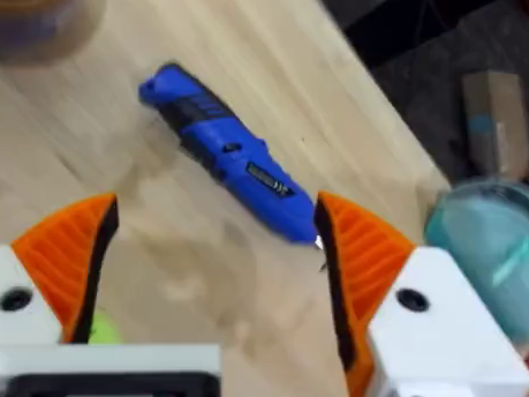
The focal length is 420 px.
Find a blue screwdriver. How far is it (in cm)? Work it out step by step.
Pixel: (227, 155)
Opposite edges: (214, 177), (255, 136)
Apparent span = sqrt((255 - 214)**2 + (177 - 136)**2) = 58 px
True span ~ 5.0 cm
Depth = focal length * true span / apparent span = 420 * 5.0 / 58 = 36.2 cm
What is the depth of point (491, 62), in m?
1.88
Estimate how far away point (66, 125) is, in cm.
34.8
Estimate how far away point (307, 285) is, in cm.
41.6
